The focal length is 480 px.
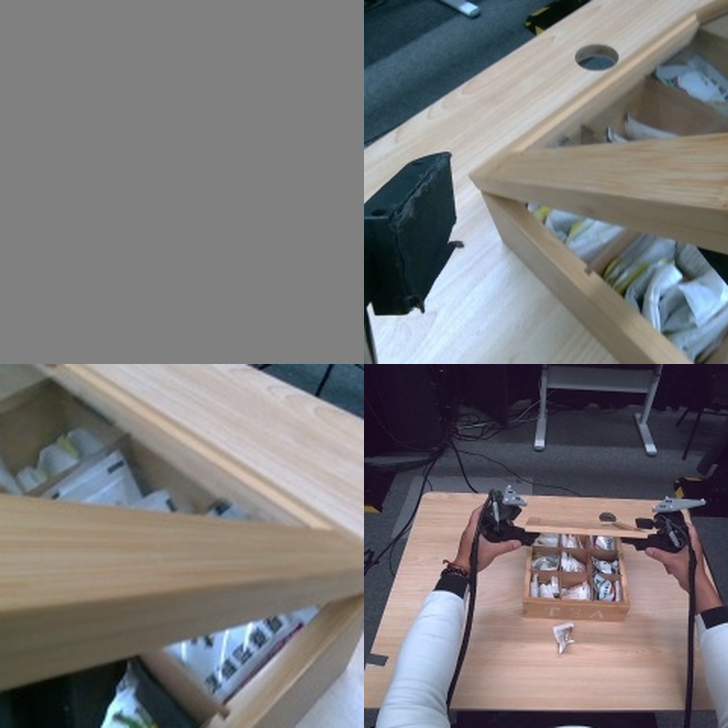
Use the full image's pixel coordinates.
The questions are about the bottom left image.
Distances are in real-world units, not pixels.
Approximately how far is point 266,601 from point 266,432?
0.28 meters

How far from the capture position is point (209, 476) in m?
0.23

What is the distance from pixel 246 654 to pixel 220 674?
1.4cm

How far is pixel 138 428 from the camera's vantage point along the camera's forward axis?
257 millimetres

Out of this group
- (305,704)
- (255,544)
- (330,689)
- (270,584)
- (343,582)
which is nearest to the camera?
(270,584)

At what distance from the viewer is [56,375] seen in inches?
11.54

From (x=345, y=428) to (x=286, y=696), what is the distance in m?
0.26

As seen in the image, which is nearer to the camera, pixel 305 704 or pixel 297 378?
pixel 305 704

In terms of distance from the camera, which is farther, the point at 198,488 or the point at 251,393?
the point at 251,393

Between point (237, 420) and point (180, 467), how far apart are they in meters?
0.16

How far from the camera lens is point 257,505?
0.21 meters

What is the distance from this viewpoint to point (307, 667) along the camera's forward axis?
0.17m

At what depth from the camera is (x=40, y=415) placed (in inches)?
11.48

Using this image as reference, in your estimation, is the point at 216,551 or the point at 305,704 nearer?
the point at 216,551

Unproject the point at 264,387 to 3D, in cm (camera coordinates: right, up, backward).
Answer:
(7.1, 13.6, -40.3)

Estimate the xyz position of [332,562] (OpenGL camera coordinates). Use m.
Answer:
(0.048, -0.005, -0.148)

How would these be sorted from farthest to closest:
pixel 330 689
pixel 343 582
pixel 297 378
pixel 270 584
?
pixel 297 378, pixel 330 689, pixel 343 582, pixel 270 584

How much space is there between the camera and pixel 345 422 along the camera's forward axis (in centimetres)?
36.7

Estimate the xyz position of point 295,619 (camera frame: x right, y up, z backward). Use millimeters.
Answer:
(48, -31, -198)

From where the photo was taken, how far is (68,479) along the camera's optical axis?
241 mm

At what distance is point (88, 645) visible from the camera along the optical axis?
6.8 cm

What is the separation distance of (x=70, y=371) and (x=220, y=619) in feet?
0.80

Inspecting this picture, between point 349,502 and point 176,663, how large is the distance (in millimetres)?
192
